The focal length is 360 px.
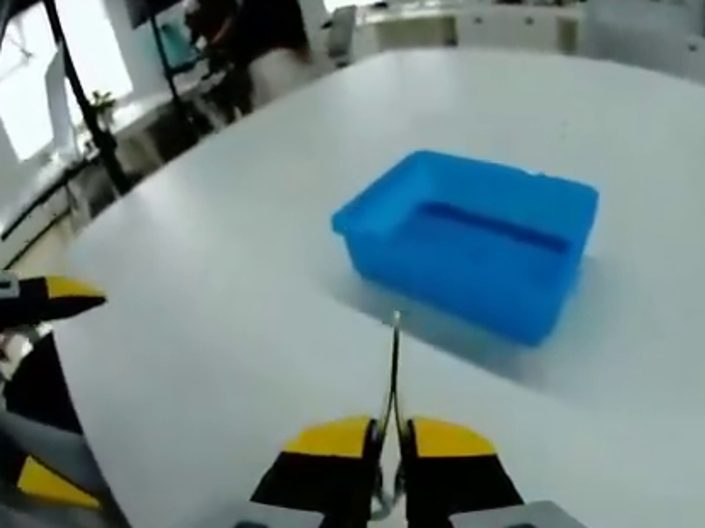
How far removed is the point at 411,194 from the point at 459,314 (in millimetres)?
134

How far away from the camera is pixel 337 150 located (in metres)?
0.49

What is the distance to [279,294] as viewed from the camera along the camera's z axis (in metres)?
0.30

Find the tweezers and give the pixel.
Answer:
[394, 360]

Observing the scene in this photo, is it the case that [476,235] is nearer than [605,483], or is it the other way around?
[605,483]

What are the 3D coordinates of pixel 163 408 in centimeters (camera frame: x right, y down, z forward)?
(-14.5, 11.1, 23.4)

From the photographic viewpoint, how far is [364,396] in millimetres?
212

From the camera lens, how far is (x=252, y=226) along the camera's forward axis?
0.39 metres

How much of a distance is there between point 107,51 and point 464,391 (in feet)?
14.98

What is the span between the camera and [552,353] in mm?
196

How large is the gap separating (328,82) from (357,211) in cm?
71.1

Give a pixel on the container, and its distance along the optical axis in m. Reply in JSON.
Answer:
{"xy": [468, 233], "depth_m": 0.291}

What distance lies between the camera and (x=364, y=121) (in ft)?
1.82

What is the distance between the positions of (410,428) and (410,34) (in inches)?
140.77

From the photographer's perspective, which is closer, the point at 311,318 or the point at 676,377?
the point at 676,377

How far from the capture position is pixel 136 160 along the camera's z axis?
8.246 feet

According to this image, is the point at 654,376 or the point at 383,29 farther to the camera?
the point at 383,29

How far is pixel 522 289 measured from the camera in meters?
0.18

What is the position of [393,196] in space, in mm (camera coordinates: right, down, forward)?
(35, -58, 305)
